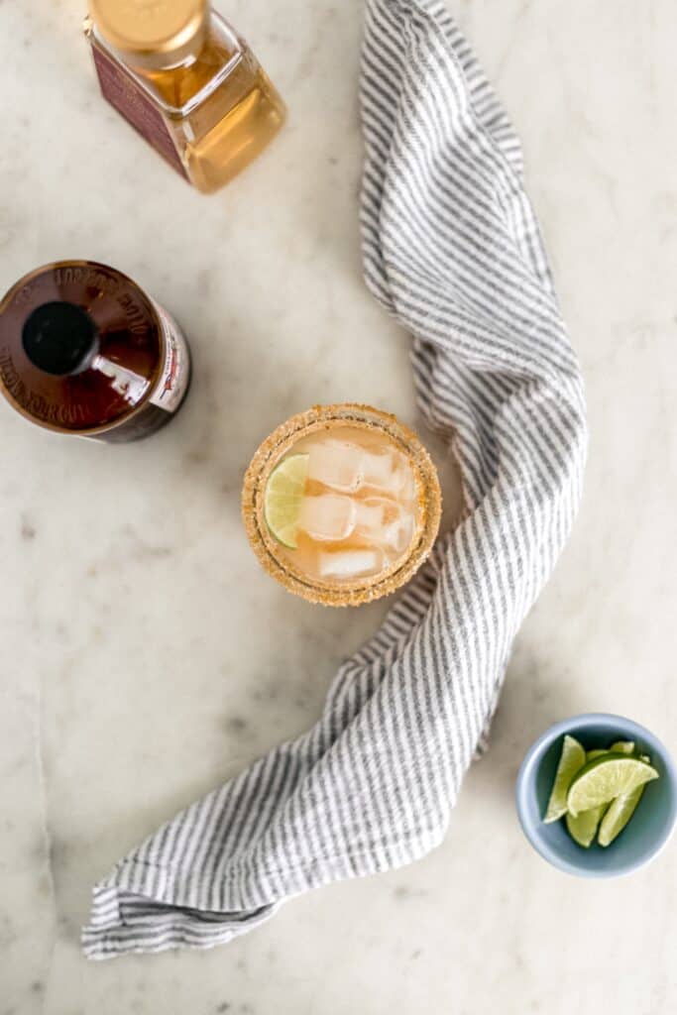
Which lies at the greater depth: the spot at column 469, row 98 or the black bottle cap at pixel column 58, row 338? -> The spot at column 469, row 98
Measure how far the black bottle cap at pixel column 58, row 338 and the lime wedge at pixel column 285, row 499 are from each other. -> 5.1 in
How far away does the lime wedge at pixel column 285, row 499 sit from the point where this was shot? -> 28.5 in
Distance of the glass rim at pixel column 270, row 543 relative to the ice cube at pixel column 350, row 563? -> 1.5 in
Looking at this photo, what's the depth of the glass rim at pixel column 270, row 543? -> 28.5 in
Please determine how far apart the spot at column 650, row 627 and the spot at column 498, row 184 are. -> 8.7 in
